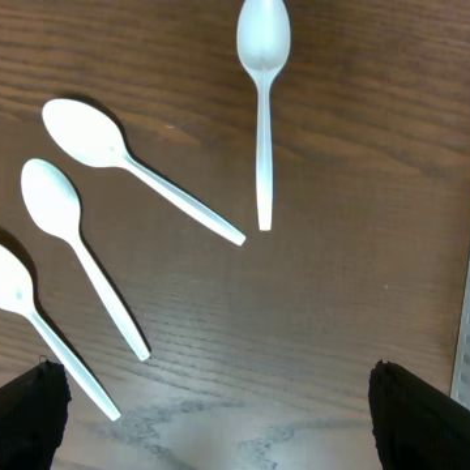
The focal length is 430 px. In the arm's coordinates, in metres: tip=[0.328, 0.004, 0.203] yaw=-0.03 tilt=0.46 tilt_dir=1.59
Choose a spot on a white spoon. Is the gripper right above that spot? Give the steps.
White spoon: pixel (51, 200)
Going straight down, the gripper lands at: (217, 283)
Gap right in the picture ≈ -0.122 m
Gap up in the picture ≈ 0.058 m
Picture right, in the arm's axes = (cos(yaw), sin(yaw)) = (cos(-0.03), sin(-0.03)) = (1.000, -0.030)
Picture up, in the arm's axes = (-sin(yaw), cos(yaw)) = (0.030, 1.000)
Move = gap right × picture right + gap up × picture up = -0.122 × (1.000, -0.030) + 0.058 × (0.030, 1.000) = (-0.120, 0.062) m
Target = tip + move = (0.328, 0.004) + (-0.120, 0.062) = (0.208, 0.066) m
Distance to move = √((-0.120)² + 0.062²) = 0.135 m
Lined up (within 0.02 m)? 0.135 ≥ 0.02, so no
